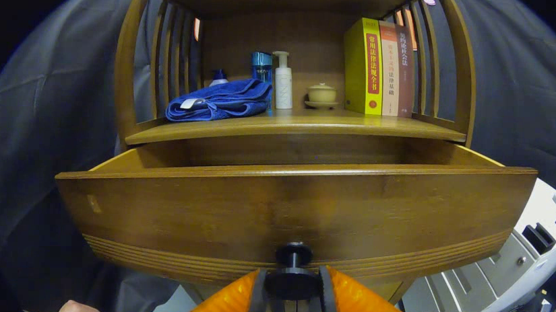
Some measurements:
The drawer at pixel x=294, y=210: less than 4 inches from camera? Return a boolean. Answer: false
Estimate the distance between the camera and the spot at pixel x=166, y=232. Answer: ~5.9 inches
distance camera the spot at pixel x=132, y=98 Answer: ~12.0 inches
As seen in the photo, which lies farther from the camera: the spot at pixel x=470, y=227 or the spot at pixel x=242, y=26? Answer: the spot at pixel x=242, y=26
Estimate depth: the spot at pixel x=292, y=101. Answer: ~22.3 inches
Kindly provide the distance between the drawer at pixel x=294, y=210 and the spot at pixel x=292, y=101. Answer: ~18.9 inches
